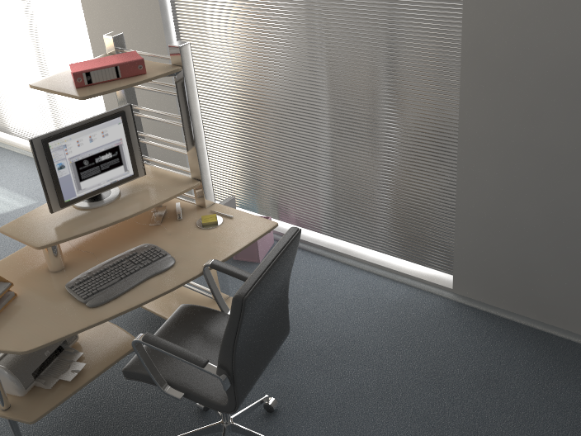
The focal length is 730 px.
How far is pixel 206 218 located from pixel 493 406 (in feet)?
5.22

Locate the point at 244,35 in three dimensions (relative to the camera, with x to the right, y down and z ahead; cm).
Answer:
(-27, -106, 429)

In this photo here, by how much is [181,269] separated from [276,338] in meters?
0.55

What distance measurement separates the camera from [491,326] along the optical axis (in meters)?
3.85

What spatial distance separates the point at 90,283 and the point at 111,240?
0.40 metres

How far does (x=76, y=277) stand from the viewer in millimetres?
3202

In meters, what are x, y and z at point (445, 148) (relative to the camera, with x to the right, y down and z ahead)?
(0.78, -0.35, 3.79)

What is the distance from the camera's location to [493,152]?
355 cm

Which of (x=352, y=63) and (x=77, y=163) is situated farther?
(x=352, y=63)

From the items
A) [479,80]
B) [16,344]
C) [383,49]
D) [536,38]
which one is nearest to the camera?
[16,344]

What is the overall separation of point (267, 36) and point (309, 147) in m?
0.68

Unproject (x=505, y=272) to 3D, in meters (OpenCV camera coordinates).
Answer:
(1.09, 0.28, 3.81)

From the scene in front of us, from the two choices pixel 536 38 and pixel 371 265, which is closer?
pixel 536 38

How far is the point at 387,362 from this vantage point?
3.67 metres

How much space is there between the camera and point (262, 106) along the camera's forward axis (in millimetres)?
4451

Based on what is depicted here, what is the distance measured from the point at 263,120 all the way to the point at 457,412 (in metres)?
2.09

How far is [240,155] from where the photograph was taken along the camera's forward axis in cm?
477

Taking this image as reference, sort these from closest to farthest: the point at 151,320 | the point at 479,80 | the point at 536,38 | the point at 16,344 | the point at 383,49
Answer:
the point at 16,344 < the point at 536,38 < the point at 479,80 < the point at 383,49 < the point at 151,320

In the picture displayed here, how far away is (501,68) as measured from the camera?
131 inches

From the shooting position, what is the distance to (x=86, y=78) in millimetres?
3196

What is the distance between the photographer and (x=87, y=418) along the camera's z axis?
3.49 m

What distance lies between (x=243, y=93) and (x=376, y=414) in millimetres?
2130
